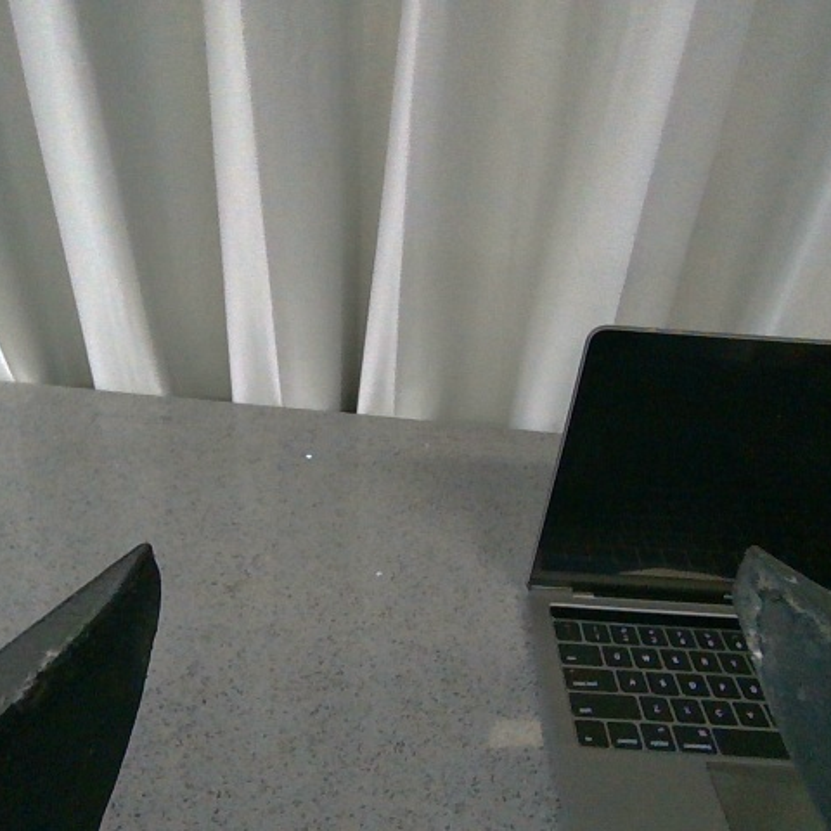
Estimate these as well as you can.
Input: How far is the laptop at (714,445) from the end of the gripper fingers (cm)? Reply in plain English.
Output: Straight-line range from the fingertips to the laptop at (714,445): 36.6 centimeters.
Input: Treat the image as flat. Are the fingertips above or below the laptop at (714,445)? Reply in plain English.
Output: In the image, the fingertips are below the laptop at (714,445).
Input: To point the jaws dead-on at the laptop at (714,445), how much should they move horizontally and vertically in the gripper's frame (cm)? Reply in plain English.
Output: To center the laptop at (714,445) on the tool axis, the gripper moves 19.4 centimeters to the right and 14.6 centimeters down.
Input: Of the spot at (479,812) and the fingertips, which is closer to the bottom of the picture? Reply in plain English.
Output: The spot at (479,812) is closer to the bottom edge than the fingertips.
